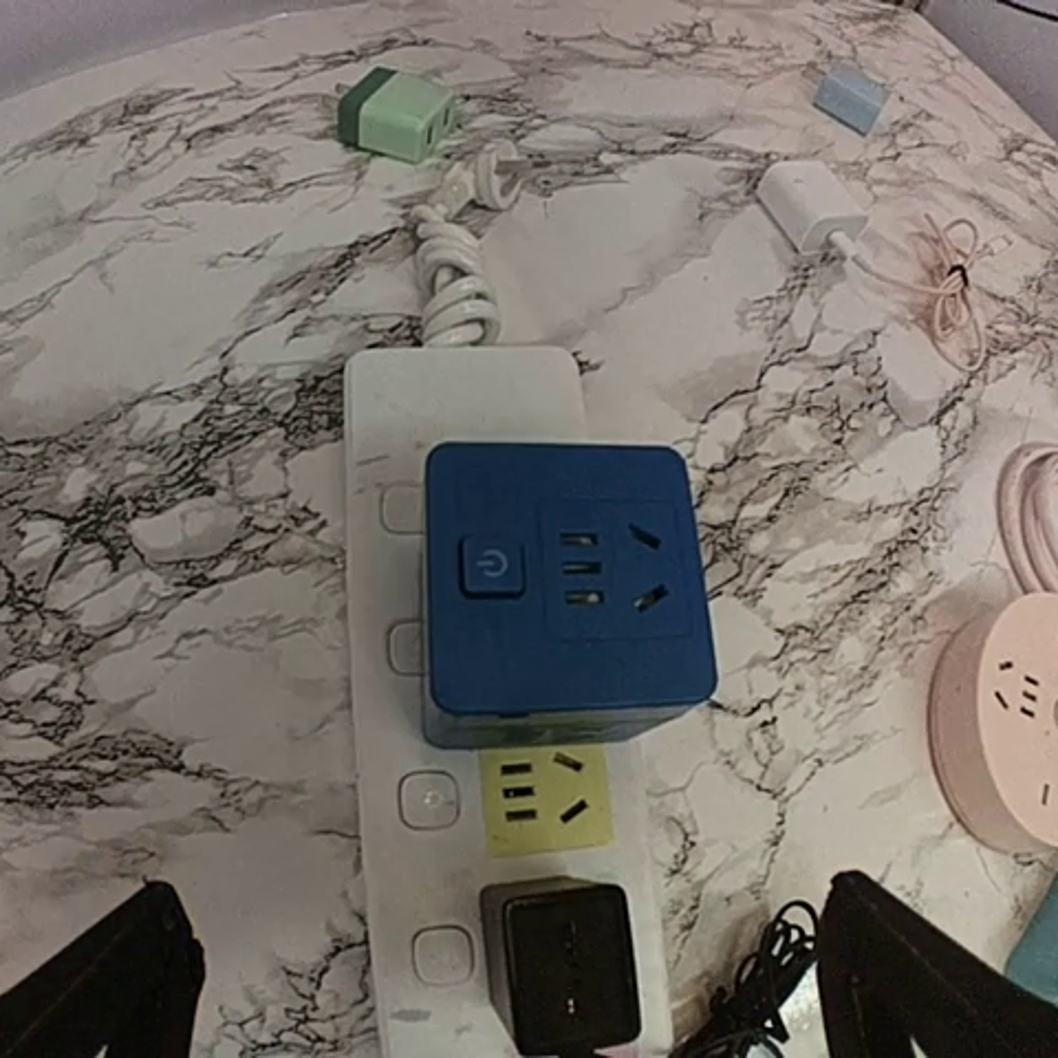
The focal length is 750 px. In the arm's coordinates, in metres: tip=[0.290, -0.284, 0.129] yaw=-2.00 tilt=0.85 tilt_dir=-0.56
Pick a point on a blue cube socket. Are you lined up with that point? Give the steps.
Blue cube socket: at (565, 574)
Going straight down, the gripper lands at: (457, 893)
Error right in the image ≈ 0.018 m
Error up in the image ≈ 0.067 m
Image right, in the arm's axes = (cos(yaw), sin(yaw)) = (cos(-2.00), sin(-2.00)) = (-0.416, -0.909)
Image up, in the arm's axes = (-sin(yaw), cos(yaw)) = (0.909, -0.416)
Move = error right × image right + error up × image up = 0.018 × (-0.416, -0.909) + 0.067 × (0.909, -0.416) = (0.053, -0.044) m
Target = tip + move = (0.290, -0.284) + (0.053, -0.044) = (0.343, -0.328) m
Length of the move = √(0.053² + (-0.044)²) = 0.069 m
Lined up (within 0.02 m)? 0.069 ≥ 0.02, so no
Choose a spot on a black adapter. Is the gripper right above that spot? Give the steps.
Black adapter: at (560, 959)
Going straight down, the gripper lands at: (457, 893)
Error right in the image ≈ 0.017 m
Error up in the image ≈ -0.011 m
Image right, in the arm's axes = (cos(yaw), sin(yaw)) = (cos(-2.00), sin(-2.00)) = (-0.416, -0.909)
Image up, in the arm's axes = (-sin(yaw), cos(yaw)) = (0.909, -0.416)
Move = error right × image right + error up × image up = 0.017 × (-0.416, -0.909) + (-0.011) × (0.909, -0.416) = (-0.017, -0.011) m
Target = tip + move = (0.290, -0.284) + (-0.017, -0.011) = (0.273, -0.295) m
Length of the move = √((-0.017)² + (-0.011)²) = 0.02025 m
Lined up (within 0.02 m)? 0.02025 ≥ 0.02, so no
